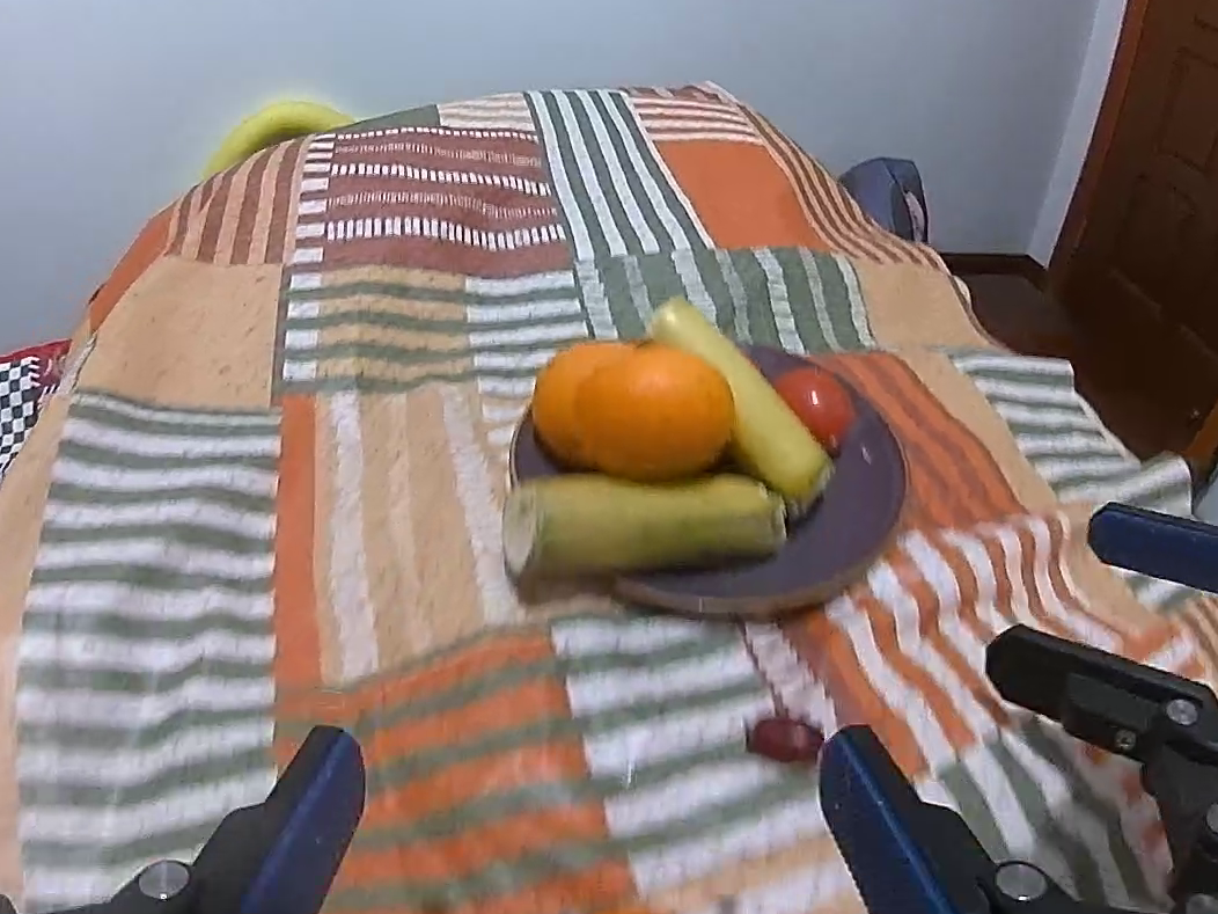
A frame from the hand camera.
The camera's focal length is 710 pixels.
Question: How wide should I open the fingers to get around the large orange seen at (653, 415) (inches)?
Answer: 2.4 in.

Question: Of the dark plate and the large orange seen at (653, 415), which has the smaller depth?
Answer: The large orange.

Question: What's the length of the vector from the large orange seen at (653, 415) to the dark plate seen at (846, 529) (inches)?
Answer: 4.5 in.

